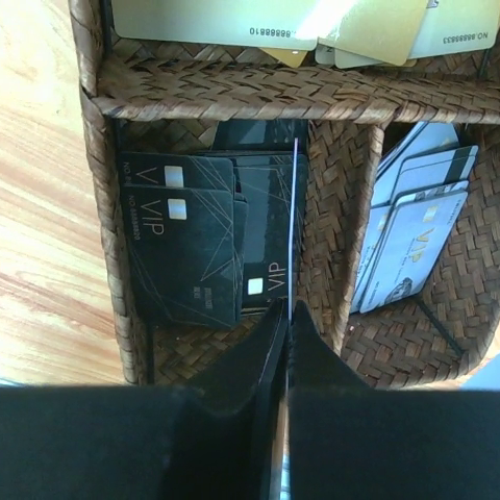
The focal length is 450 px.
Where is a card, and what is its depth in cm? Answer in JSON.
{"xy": [251, 23], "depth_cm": 19.1}
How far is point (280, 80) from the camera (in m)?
0.18
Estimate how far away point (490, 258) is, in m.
0.24
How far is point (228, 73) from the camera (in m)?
0.18
